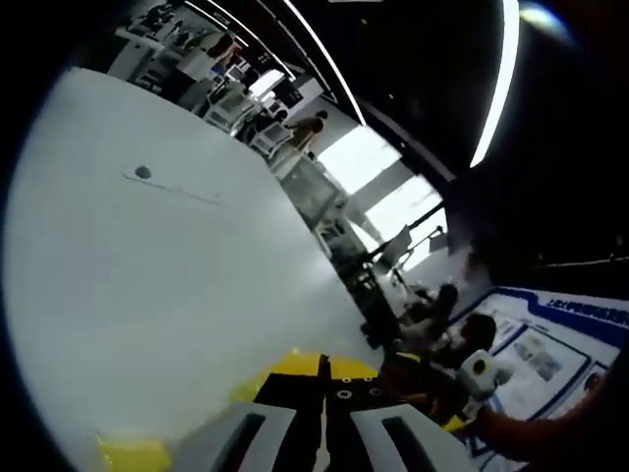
Prompt: How far apart are pixel (281, 209) and pixel (244, 153) in real space, point to point? In meters, please. Use a full sentence.
Response: The real-world distance between pixel (281, 209) and pixel (244, 153) is approximately 0.367 metres.

Prompt: Pixel (259, 346) or pixel (244, 153), farther from camera? Use a full sentence.
Response: Ranking pixel (259, 346) and pixel (244, 153) by depth, the farther comes out as pixel (244, 153).

Prompt: Estimate the camera's range to pixel (407, 139). In meters, please. Use a full sentence.
Response: In this image, the depth of pixel (407, 139) is roughly 3.781 metres.

Prompt: Say the depth of pixel (228, 190). In meters, please. Use a full sentence.
Response: Relative to the camera, pixel (228, 190) sits at a depth of 0.516 metres.

Prompt: I'd like the distance from the camera to pixel (453, 115). In meters, please. Use a full sentence.
Response: Pixel (453, 115) is at a depth of 2.108 metres.

